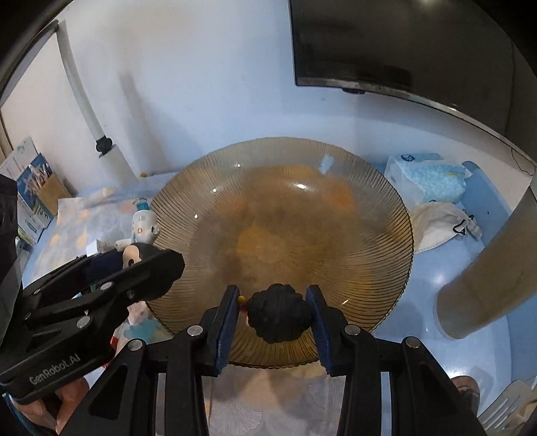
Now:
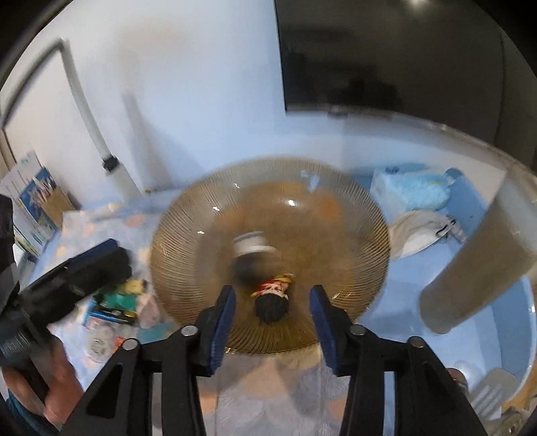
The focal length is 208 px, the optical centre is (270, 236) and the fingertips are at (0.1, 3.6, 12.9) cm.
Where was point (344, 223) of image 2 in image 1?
[358, 211]
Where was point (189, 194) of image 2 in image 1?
[186, 175]
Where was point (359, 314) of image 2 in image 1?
[380, 318]
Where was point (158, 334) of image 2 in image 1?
[146, 332]
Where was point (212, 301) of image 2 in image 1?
[206, 296]
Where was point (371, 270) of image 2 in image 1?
[391, 266]
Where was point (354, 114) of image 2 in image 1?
[368, 92]
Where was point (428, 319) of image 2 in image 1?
[445, 322]
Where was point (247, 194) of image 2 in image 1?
[250, 176]
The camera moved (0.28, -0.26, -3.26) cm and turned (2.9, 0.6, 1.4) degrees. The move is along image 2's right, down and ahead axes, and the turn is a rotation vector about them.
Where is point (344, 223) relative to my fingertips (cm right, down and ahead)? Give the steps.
Same point in image 1: (358, 211)
Lens distortion: too large to triangulate
Depth ~ 27.4 cm
Right of the camera ~ 10.2 cm
Down from the camera ~ -1.9 cm
From the fingertips = (right, down, depth) - fingertips = (10.2, -1.9, 27.4) - (0.1, 3.6, 12.9) = (10.1, -5.5, 14.5) cm
Would the fingertips close on that exact spot? no
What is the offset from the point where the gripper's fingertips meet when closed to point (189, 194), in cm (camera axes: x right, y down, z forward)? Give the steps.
Same point in image 1: (186, 175)
Lens distortion: small
With the camera's turn undone = (186, 175) rotated by (-2.9, -0.6, -1.4) degrees = (183, 188)
Disparity in x = 183 - 189 = -6 px, too small to triangulate
Depth ~ 27.5 cm
Right of the camera ~ -11.5 cm
Down from the camera ~ -6.1 cm
From the fingertips = (right, down, depth) - fingertips = (-11.5, -6.1, 27.5) - (0.1, 3.6, 12.9) = (-11.6, -9.7, 14.6) cm
Would the fingertips close on that exact spot? no
